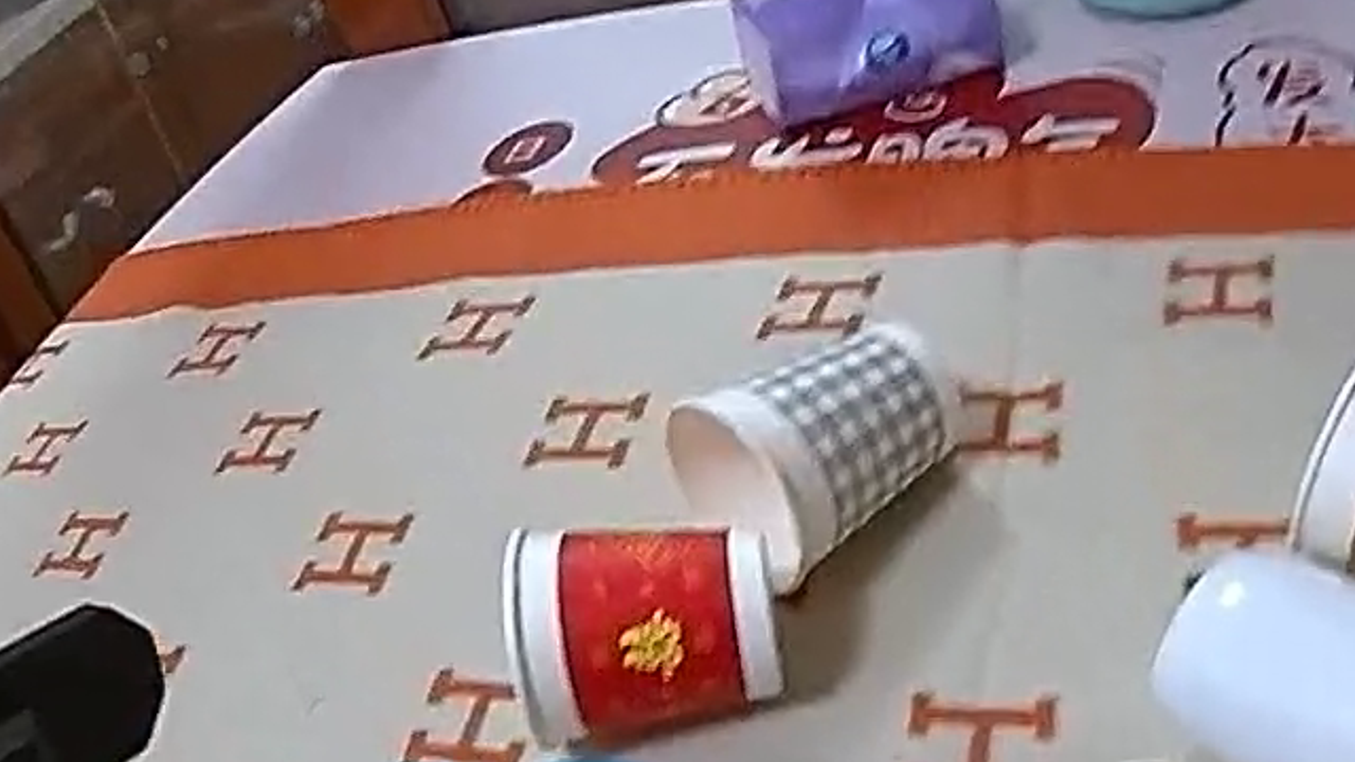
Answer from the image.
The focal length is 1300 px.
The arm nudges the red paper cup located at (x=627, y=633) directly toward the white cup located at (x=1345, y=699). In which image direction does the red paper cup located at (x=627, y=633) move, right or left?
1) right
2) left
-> 1
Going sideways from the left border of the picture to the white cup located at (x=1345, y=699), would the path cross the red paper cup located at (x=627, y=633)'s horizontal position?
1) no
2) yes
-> 2
